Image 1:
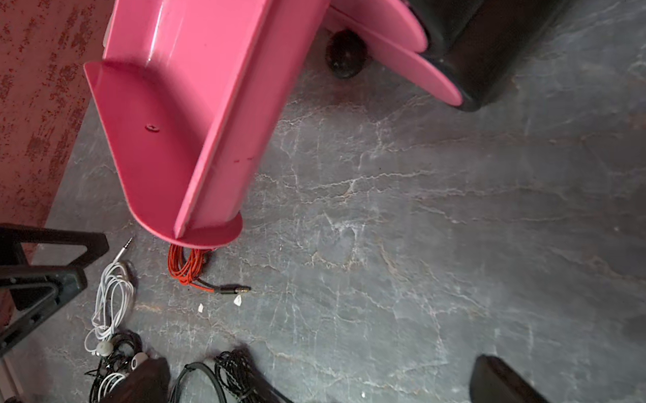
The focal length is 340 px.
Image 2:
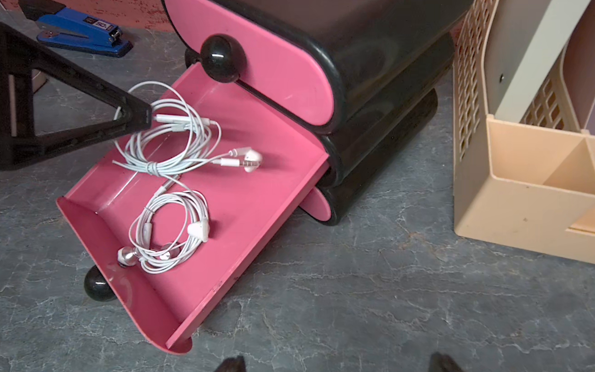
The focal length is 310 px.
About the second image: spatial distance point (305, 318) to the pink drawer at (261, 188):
4 in
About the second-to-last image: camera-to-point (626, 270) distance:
6 in
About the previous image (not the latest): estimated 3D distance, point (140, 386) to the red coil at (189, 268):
9 in
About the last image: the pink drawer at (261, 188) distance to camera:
11 in
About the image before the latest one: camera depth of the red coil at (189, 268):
12 in
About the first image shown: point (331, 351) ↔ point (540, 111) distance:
7 in
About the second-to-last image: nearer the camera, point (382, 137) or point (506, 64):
point (506, 64)
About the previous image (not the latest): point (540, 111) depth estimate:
8 in
